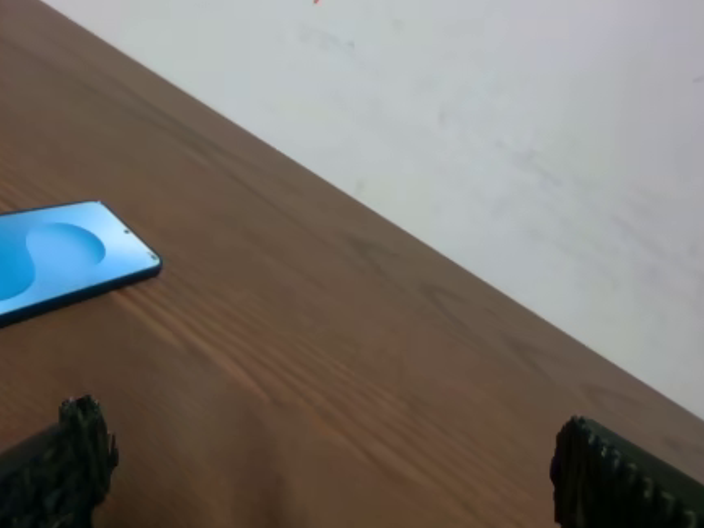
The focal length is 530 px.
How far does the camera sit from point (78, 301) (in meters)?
0.302

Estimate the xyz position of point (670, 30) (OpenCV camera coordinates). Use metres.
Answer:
(0.295, -0.217, 0.494)

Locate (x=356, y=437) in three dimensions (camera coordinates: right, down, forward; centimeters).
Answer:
(0.3, 11.0, 33.5)

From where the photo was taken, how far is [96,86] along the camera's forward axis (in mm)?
508

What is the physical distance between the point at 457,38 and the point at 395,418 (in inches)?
14.86

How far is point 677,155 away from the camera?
21.17 inches

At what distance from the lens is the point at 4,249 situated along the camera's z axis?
0.293 meters

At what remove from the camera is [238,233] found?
442mm

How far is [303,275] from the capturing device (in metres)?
0.446

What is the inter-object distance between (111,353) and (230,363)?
0.071 m

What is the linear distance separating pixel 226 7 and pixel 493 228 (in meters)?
0.380

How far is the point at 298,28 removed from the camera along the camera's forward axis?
553mm

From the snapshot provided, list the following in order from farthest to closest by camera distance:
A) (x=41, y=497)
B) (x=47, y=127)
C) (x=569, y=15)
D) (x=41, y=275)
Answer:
1. (x=569, y=15)
2. (x=47, y=127)
3. (x=41, y=275)
4. (x=41, y=497)

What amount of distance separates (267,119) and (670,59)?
0.410 m

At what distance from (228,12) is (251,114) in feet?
0.359

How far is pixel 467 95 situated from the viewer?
0.550 m

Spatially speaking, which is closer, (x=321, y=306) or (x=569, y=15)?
(x=321, y=306)

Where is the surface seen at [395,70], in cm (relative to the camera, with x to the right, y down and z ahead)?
(4.5, -20.3, 55.3)

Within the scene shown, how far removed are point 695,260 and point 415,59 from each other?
0.371 meters

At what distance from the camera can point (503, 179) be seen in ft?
1.903

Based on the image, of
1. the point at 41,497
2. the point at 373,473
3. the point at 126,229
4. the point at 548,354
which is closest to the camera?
the point at 41,497

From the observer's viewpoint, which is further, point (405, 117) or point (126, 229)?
point (405, 117)

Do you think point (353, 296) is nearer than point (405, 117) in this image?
Yes
